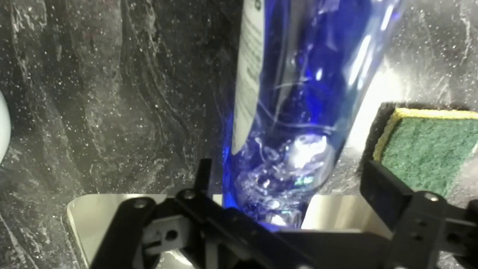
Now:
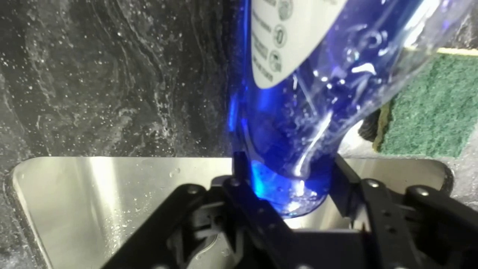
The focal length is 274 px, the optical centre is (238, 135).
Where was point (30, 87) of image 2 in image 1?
[87, 144]
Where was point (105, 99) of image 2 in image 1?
[144, 152]
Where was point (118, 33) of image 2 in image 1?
[156, 105]
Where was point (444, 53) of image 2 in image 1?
[424, 117]
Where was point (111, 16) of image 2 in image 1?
[150, 94]
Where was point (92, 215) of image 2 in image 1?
hidden
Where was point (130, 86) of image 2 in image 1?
[164, 142]
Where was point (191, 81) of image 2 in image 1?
[212, 138]
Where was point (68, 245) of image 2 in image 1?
hidden
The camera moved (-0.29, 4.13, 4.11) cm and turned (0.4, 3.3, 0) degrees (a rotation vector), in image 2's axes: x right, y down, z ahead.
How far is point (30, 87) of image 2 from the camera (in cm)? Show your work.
Same point in image 1: (87, 144)
Lens distortion: small
With the camera's turn undone = (87, 144) rotated by (-0.4, -3.3, 0) degrees = (66, 146)
Parallax in y = 146 − 87 = 59 px
Pixels from centre = 146 − 135 = 11 px
Depth = (focal length × move down − pixels from centre × move ahead) / parallax = (274 × 4.13 − 11 × 4.11) / 59 = (1131.62 − 45.21) / 59 = 1086.41 / 59 = 18.4 cm
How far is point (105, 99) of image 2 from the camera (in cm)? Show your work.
Same point in image 1: (144, 152)
Lens distortion: small
With the camera's turn undone = (144, 152) rotated by (-0.4, -3.3, 0) degrees = (126, 154)
Parallax in y = 154 − 99 = 55 px
Pixels from centre = 154 − 135 = 19 px
Depth = (focal length × move down − pixels from centre × move ahead) / parallax = (274 × 4.13 − 19 × 4.11) / 55 = (1131.62 − 78.09) / 55 = 1053.53 / 55 = 19.2 cm
